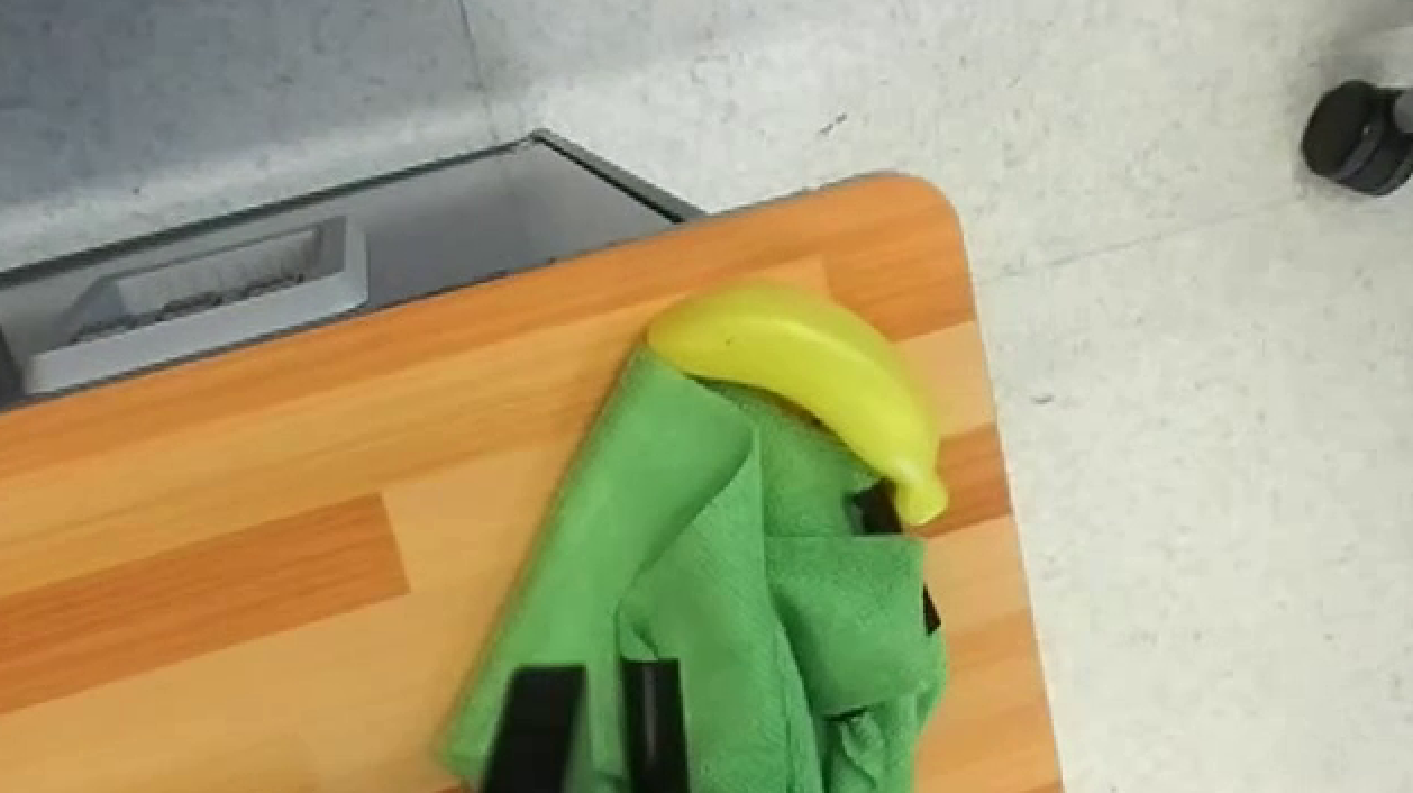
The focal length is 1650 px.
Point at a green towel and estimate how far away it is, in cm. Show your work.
Pixel: (710, 567)
Endpoints: (516, 591), (912, 779)
Span in the image = sqrt((912 - 516)**2 + (779 - 591)**2) = 438 px
True span ~ 12.8 cm
Depth = focal length * true span / span in the image = 1650 * 12.8 / 438 = 48.2 cm
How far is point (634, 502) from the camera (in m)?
0.464
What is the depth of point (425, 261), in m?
0.606
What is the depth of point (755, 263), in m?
0.458
